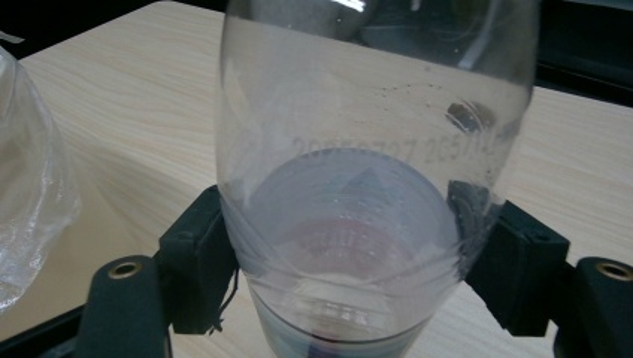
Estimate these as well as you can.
Could you tell me how far apart point (91, 67) and point (577, 193) really are in centimeters?
about 53.9cm

Measure point (158, 137) to point (557, 75), straight line. I need it in centimeters.
about 92.2cm

From the viewpoint of this shot, is point (535, 242) under 3cm away? (Y/N)
N

How much distance lies between point (108, 103) and point (130, 123), point to point in centimeters?
about 5.3cm

If I'm looking through this camera, how far away is point (91, 67) in centimeters?
about 41.1cm

In this picture, how far from the camera is point (557, 75) in centimeters?
about 79.9cm

Compute the depth of point (577, 193) in camera coordinates. I need it in centimeters.
about 25.6cm

what is distance of point (130, 123) to the camera
I need it in centimeters.
about 33.2cm

